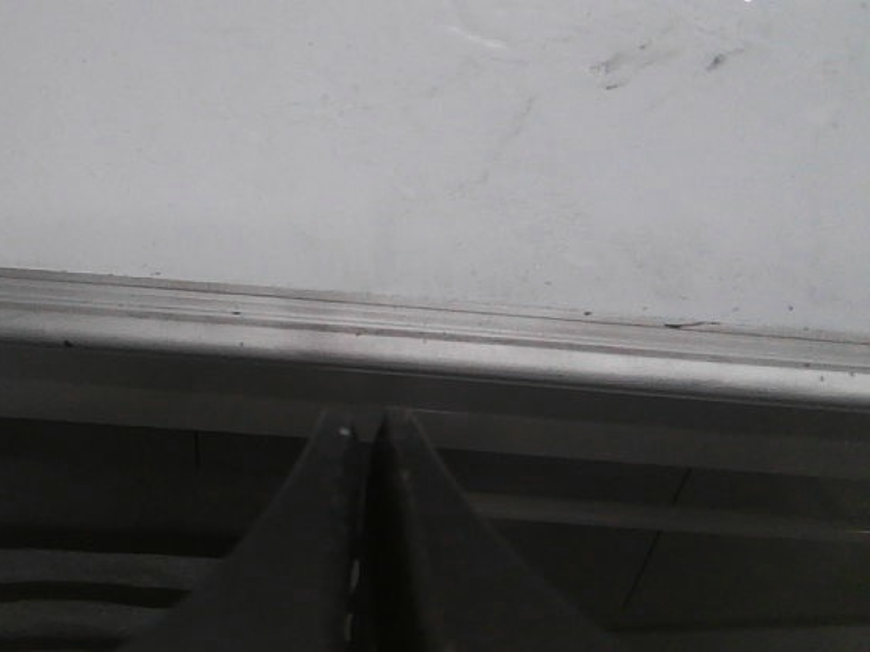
By how much should the gripper move forward to bring its tips level with the ledge located at <369, 345>? Roughly is fine. Don't use digits.
seventy-seven millimetres
